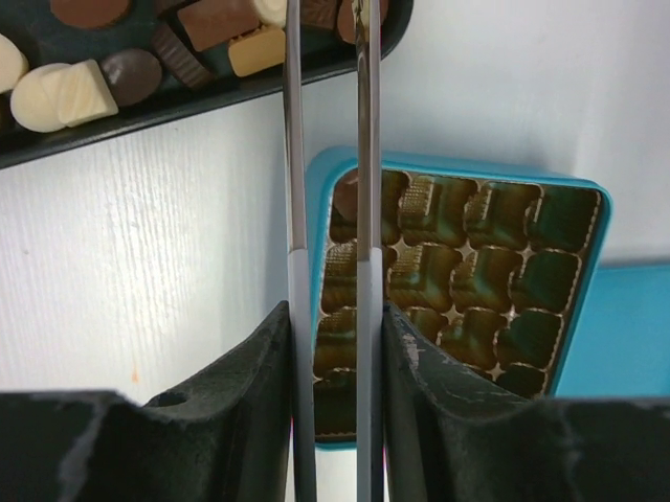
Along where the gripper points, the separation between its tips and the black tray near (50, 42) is 148 millimeters.
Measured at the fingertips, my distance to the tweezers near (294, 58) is 82 millimeters.
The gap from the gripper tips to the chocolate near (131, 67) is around 171 millimeters.
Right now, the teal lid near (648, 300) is 354 millimeters from the gripper tips.
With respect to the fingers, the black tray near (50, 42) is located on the left.
